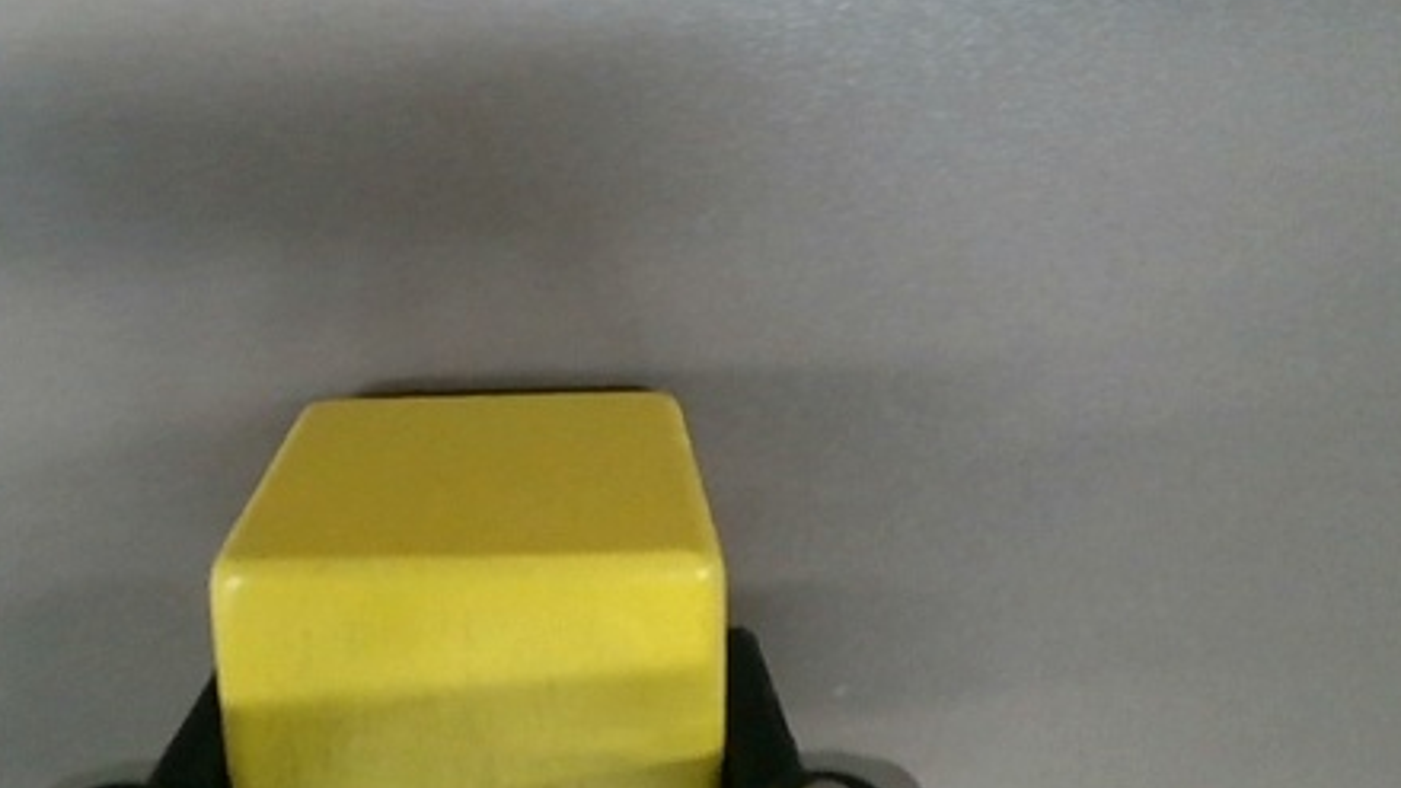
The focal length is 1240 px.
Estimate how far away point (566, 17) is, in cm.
15.3
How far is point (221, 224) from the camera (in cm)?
15.7
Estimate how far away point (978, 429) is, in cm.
16.2
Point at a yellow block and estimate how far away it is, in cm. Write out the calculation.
Pixel: (473, 585)
Endpoints: (225, 698), (723, 692)
Size in the image = √((723 − 225)² + (698 − 692)²) = 498 px
True size ≈ 4.8 cm
Distance = focal length × true size ÷ size in the image = 1240 × 4.8 ÷ 498 = 12.0 cm
